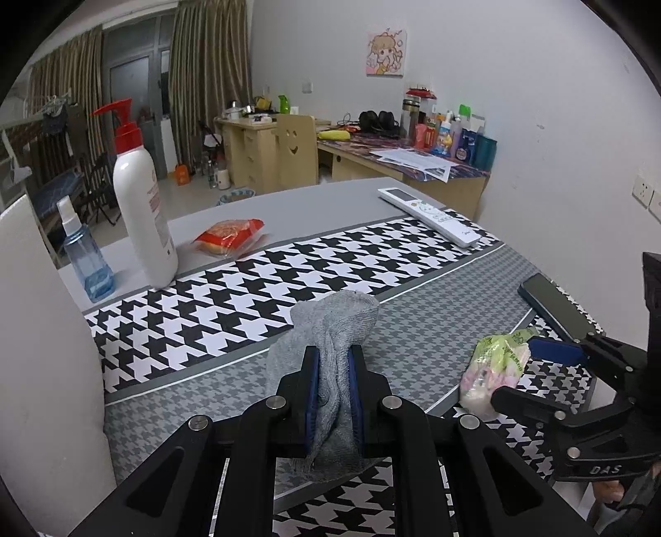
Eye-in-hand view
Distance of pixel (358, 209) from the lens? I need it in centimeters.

38.4 centimeters or so.

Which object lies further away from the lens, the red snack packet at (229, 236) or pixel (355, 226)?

Pixel (355, 226) is more distant.

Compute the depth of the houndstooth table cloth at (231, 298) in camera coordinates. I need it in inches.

9.0 inches from the camera.

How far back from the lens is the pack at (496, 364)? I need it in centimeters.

Depth: 14.9 centimeters.

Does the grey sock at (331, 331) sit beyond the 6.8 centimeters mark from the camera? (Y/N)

Y.

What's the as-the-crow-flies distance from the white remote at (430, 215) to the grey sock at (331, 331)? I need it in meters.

Approximately 0.296 meters.

